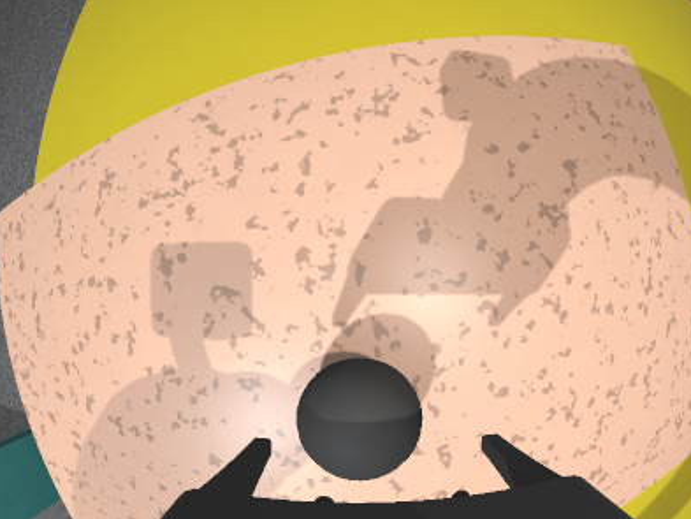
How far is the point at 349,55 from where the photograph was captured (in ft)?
0.713

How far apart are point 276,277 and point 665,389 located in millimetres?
340

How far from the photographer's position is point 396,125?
21.2 cm

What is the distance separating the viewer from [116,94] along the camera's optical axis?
0.224 metres

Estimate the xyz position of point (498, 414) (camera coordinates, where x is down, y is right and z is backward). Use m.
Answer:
(0.103, 0.102, -0.194)

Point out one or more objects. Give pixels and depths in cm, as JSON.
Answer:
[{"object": "ball", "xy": [359, 419], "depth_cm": 13.5}]

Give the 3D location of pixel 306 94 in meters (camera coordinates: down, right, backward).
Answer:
(-0.114, -0.027, -0.215)

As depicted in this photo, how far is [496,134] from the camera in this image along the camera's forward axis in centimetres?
20.9

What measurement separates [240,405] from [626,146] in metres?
0.361

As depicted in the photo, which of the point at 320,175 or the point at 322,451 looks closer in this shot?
the point at 322,451

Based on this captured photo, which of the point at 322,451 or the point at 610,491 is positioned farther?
the point at 610,491

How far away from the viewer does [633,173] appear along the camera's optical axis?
20.4 centimetres

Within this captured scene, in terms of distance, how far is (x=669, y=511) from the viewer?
0.173 m

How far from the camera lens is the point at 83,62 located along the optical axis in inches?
9.07

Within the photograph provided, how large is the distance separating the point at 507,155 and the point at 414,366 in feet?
0.507

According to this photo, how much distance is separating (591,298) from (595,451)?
0.418 feet

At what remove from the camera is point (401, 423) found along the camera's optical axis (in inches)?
5.49
